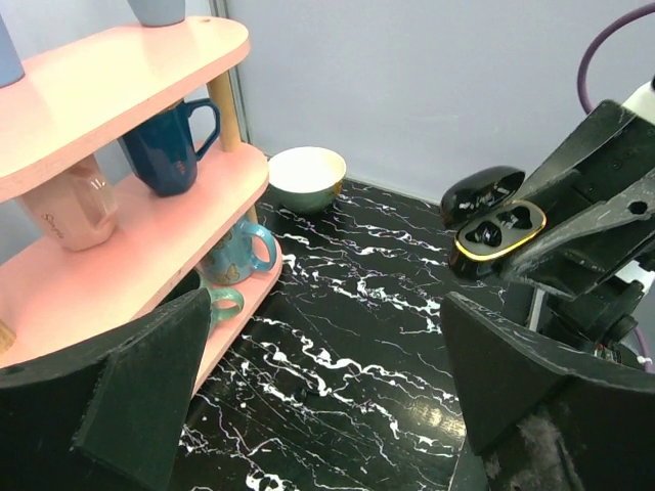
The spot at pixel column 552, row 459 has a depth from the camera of 0.076 metres.
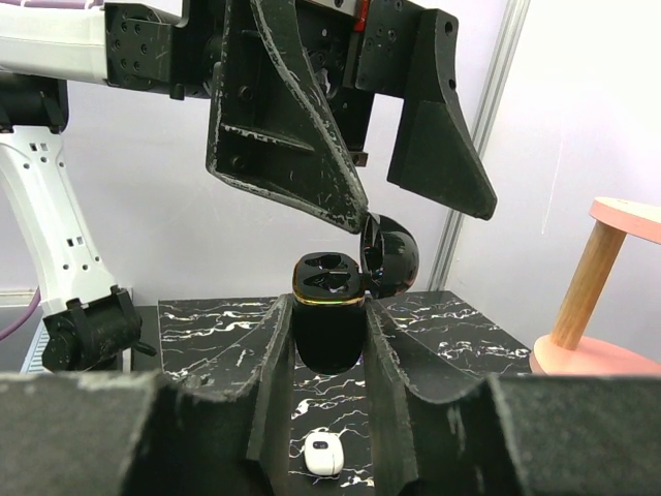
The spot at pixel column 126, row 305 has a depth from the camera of 0.460 metres.
